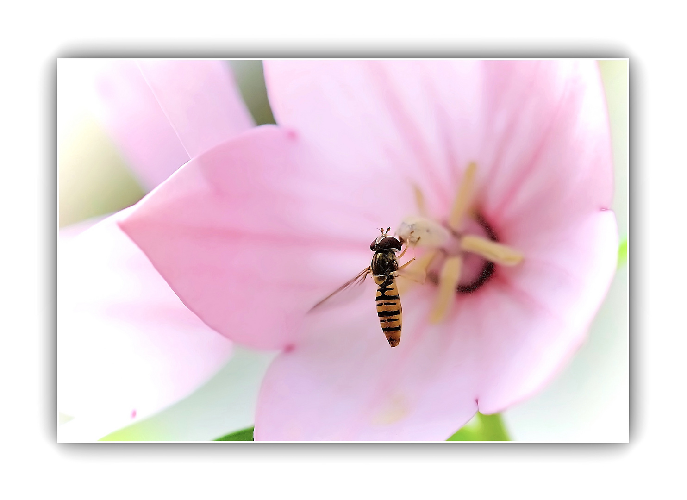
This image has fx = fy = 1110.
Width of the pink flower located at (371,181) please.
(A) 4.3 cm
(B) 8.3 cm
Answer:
A
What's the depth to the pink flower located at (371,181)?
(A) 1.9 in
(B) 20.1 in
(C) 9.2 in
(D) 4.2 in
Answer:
D
